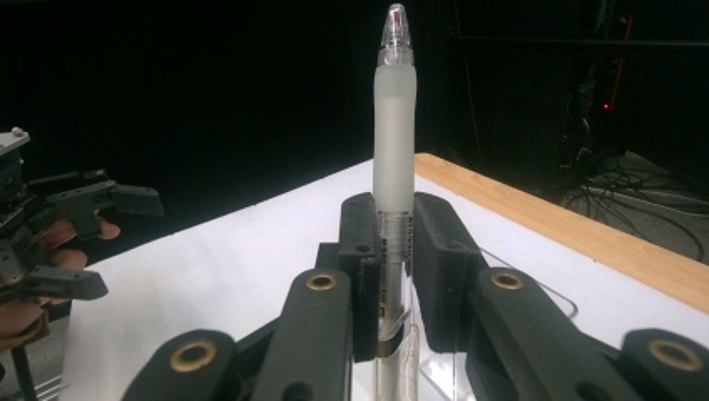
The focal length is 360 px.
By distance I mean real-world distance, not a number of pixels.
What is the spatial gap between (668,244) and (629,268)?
4.351 feet

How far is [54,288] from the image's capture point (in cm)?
23.6

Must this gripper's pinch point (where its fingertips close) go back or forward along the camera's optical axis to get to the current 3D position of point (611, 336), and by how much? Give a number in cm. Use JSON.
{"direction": "forward", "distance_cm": 19.4}

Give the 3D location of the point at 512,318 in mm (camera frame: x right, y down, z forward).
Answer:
(27, 20, 61)

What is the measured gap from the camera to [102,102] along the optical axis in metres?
0.861

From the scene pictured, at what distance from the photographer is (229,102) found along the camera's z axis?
101.6 centimetres

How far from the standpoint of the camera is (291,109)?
1121 mm

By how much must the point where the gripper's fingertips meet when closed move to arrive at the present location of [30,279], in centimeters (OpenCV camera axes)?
(-22.1, 4.3, 12.4)

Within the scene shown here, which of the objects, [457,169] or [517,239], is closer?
[517,239]

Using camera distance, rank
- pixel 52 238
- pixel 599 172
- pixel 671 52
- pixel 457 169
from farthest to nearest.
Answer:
pixel 599 172 → pixel 671 52 → pixel 457 169 → pixel 52 238

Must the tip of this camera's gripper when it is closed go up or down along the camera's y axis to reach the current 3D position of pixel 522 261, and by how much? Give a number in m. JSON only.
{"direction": "down", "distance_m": 0.057}

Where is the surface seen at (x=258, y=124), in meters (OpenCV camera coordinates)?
(-0.285, -0.230, 1.081)

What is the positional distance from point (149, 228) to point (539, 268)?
98.7 cm

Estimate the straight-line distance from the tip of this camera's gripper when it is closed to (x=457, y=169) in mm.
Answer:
564

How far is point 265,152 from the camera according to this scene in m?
1.121

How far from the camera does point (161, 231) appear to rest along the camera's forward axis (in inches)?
40.48

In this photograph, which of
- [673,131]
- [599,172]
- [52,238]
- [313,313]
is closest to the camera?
[313,313]

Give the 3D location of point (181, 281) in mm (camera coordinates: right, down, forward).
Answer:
(-205, 95, 430)

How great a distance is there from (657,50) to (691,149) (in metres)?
0.898

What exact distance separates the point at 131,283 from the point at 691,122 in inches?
75.01

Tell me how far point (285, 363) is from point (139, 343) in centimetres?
38.4

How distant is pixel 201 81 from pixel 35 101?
1.163 feet

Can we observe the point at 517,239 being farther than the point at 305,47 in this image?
No

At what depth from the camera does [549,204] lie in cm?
51.1

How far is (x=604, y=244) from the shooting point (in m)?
0.424

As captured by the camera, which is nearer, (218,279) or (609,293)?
(609,293)

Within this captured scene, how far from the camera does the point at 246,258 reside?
0.458m
